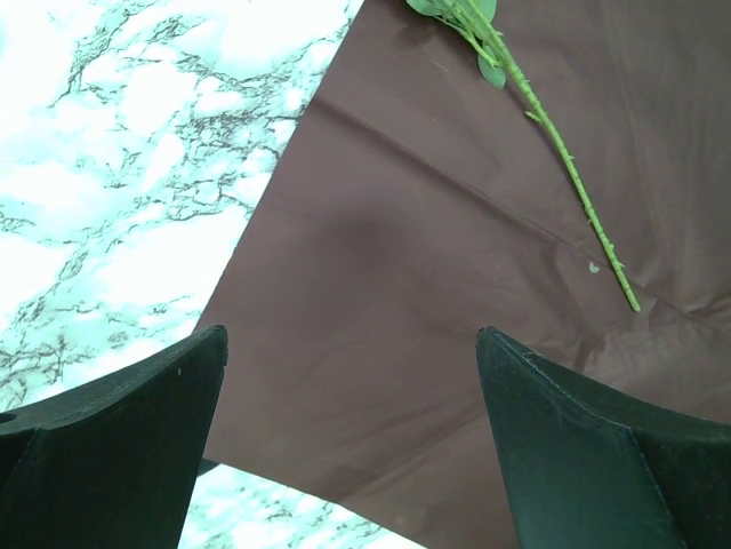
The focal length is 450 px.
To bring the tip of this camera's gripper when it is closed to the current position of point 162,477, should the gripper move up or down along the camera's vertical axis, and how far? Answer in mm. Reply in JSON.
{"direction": "down", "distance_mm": 28}

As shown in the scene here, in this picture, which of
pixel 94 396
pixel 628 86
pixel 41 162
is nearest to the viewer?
pixel 94 396

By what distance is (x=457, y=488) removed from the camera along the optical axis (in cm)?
37.2

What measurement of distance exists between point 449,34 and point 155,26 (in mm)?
212

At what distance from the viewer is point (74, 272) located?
0.323m

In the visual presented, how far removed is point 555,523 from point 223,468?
1.043 ft

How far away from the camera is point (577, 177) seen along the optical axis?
0.349m

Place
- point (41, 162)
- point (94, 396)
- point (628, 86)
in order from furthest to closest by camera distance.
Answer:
point (628, 86)
point (41, 162)
point (94, 396)

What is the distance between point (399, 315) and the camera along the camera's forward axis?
35.0 cm

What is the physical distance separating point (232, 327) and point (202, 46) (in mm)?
205

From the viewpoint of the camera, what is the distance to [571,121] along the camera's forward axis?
350mm

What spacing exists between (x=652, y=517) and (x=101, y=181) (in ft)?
1.188

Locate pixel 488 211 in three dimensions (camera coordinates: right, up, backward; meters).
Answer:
(0.094, 0.054, -0.350)

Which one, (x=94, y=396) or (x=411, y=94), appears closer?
(x=94, y=396)

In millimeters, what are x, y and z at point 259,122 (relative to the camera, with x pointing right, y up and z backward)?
(-80, 115, -326)

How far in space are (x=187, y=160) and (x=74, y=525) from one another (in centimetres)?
29.2

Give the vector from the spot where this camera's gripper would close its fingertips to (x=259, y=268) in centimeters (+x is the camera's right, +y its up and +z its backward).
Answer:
(-7.5, 2.7, -18.6)

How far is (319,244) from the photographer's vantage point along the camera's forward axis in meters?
0.338

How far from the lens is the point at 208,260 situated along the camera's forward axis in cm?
33.2

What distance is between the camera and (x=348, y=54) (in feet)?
1.072

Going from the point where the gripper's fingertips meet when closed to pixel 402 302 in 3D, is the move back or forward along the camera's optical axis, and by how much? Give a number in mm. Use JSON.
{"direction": "forward", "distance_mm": 200}

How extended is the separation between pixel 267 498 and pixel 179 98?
31.2cm

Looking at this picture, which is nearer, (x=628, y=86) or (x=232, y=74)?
(x=232, y=74)

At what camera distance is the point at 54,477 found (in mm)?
69

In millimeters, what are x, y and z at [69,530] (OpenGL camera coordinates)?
(-50, -41, -73)

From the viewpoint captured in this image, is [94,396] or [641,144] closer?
[94,396]

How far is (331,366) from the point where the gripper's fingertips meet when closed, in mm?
207
